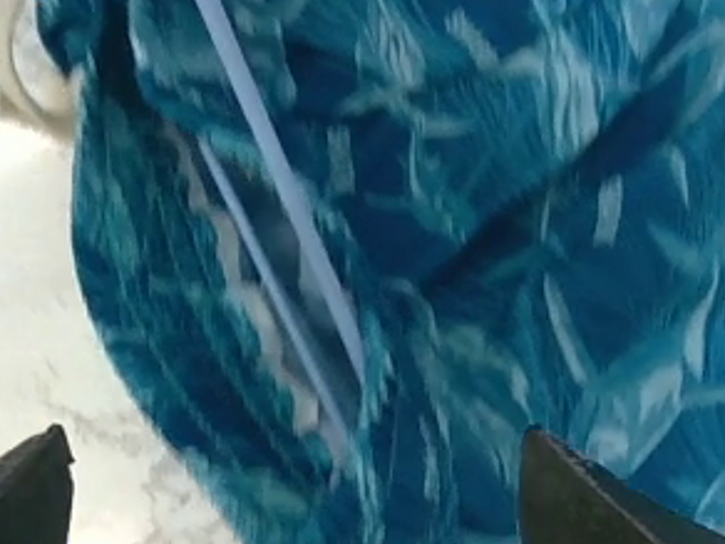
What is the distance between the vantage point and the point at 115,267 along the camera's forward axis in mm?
278

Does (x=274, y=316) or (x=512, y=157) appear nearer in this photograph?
(x=274, y=316)

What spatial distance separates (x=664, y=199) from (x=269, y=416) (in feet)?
0.571

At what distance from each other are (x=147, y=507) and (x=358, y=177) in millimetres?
147

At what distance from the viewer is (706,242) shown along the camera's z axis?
1.217ft

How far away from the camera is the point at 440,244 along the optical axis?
14.19 inches

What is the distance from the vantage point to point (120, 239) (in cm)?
27.8

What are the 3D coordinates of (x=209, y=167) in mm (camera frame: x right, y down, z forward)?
(-47, -31, 296)

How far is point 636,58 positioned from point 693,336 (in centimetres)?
10.7

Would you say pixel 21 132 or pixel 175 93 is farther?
pixel 21 132

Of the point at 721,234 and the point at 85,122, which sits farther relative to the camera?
the point at 721,234

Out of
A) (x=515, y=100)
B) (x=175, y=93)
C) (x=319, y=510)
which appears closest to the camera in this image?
(x=175, y=93)

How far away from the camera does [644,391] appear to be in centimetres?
37.8

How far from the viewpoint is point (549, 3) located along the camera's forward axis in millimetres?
359

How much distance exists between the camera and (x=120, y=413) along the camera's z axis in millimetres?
363

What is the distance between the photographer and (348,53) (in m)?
0.353

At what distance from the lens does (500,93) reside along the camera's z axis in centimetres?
35.7

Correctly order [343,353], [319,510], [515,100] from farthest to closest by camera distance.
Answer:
[515,100], [343,353], [319,510]

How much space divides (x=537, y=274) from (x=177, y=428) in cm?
15.2

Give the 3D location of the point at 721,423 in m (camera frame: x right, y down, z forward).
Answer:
(0.137, 0.058, 0.376)

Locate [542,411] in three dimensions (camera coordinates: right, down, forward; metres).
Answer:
(0.069, 0.054, 0.377)

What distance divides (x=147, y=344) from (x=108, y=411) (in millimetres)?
98

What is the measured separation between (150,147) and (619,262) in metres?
0.180
